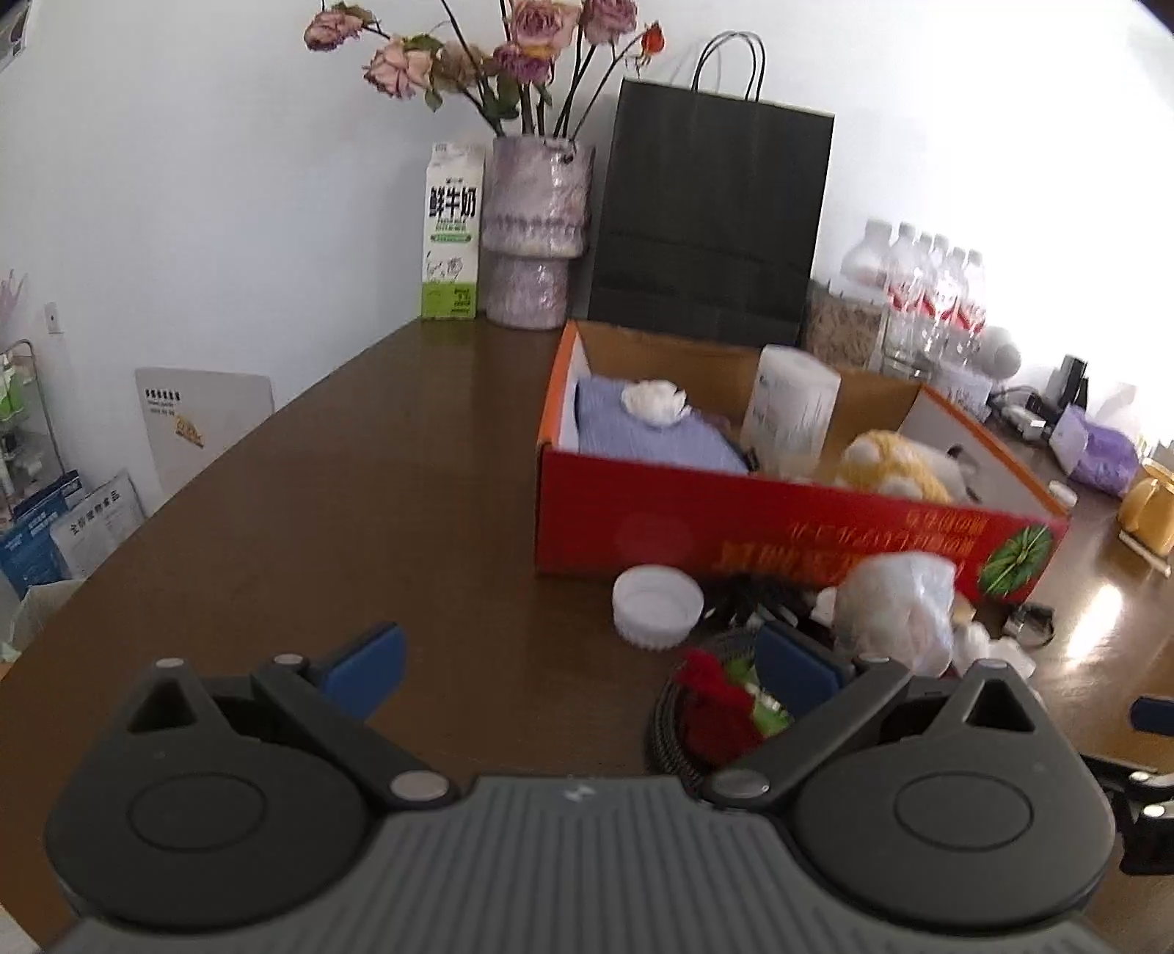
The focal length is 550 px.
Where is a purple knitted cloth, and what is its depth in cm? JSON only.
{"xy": [609, 432], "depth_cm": 31.4}
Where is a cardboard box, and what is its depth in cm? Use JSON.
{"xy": [609, 518], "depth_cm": 24.7}
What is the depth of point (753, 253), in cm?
57.3
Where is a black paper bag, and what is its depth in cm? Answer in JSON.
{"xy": [715, 183], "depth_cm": 54.5}
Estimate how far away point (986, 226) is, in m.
0.572
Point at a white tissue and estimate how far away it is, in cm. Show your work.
Location: (658, 402)
Edge pixels: (622, 403), (686, 403)
Span in the image = 686 − 622 = 64 px
True span ≈ 4.1 cm
Depth = focal length × true span ÷ span in the image = 550 × 4.1 ÷ 64 = 35.2 cm
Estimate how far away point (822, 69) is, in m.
0.517
